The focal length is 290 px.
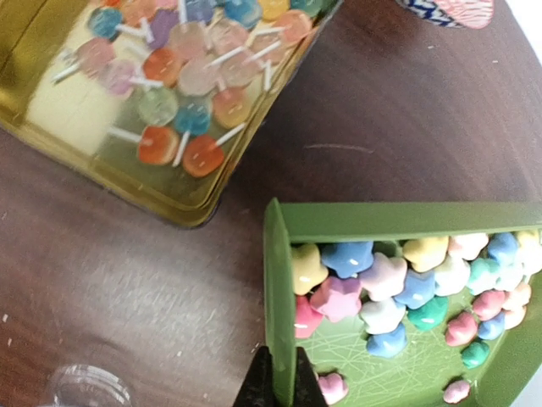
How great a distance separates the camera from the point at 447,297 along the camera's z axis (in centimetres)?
14.0

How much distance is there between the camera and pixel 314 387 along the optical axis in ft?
0.217

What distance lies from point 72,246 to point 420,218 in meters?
0.192

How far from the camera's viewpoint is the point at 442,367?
16.4 centimetres

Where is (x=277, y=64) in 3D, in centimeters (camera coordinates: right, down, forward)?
(-0.1, -8.9, 15.7)

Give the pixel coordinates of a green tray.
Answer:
(278, 280)

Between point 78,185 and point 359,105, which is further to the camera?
point 359,105

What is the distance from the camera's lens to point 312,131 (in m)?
0.183

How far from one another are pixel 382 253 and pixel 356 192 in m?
0.085

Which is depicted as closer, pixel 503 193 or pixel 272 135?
pixel 272 135

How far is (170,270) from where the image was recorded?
0.557ft

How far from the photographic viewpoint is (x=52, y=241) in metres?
0.142

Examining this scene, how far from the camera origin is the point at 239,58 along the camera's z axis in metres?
0.151

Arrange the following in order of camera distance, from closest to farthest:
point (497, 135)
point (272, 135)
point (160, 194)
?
point (160, 194), point (272, 135), point (497, 135)

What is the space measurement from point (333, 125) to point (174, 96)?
0.105 meters

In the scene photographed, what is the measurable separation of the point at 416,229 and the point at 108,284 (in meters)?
0.176

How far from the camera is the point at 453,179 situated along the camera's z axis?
0.762ft

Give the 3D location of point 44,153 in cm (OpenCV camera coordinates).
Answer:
(-14.2, -3.5, 13.1)
